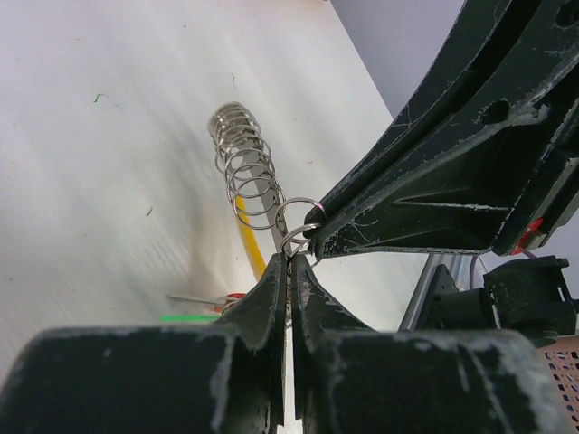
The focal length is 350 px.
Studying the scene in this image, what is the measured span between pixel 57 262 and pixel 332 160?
300mm

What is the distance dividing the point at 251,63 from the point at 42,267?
272mm

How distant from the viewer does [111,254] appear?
191 millimetres

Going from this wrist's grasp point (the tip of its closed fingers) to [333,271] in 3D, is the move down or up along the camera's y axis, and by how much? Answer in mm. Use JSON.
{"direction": "down", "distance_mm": 33}

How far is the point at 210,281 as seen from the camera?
0.231 m

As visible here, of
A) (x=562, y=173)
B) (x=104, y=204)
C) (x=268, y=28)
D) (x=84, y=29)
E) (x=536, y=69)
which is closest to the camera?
(x=536, y=69)

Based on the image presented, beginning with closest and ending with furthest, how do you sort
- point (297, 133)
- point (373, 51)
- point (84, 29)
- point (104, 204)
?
1. point (104, 204)
2. point (84, 29)
3. point (297, 133)
4. point (373, 51)

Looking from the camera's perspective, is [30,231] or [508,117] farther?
[30,231]

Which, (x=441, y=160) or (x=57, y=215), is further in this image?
(x=57, y=215)

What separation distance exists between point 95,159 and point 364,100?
1.451ft

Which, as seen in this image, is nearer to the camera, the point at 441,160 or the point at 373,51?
the point at 441,160

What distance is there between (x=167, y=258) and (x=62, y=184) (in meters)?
0.069

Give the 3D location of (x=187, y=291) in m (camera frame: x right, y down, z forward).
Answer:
(-0.066, 0.046, 0.217)

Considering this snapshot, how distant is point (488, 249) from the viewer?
15.0 cm

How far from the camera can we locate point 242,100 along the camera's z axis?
323mm

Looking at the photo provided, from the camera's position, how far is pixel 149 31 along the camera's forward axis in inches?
10.60

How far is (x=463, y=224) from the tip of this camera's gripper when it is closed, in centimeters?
7.8

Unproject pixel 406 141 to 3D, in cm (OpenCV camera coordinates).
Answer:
(4.1, -2.8, 13.0)

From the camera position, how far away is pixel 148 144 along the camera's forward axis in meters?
0.233

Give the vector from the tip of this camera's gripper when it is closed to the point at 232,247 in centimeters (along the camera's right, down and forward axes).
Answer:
(-4.2, 0.3, 10.5)

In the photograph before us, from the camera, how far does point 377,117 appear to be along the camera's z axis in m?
0.570

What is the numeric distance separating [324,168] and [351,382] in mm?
365

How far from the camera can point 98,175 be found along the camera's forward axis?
200mm

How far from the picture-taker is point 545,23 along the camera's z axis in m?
0.102

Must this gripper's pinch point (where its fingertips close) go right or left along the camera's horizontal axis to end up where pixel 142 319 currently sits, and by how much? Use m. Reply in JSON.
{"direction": "left", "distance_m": 0.080}

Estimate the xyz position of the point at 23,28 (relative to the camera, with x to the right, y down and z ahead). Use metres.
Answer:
(-0.154, -0.107, 0.199)

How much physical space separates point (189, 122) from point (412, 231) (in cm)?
19.2
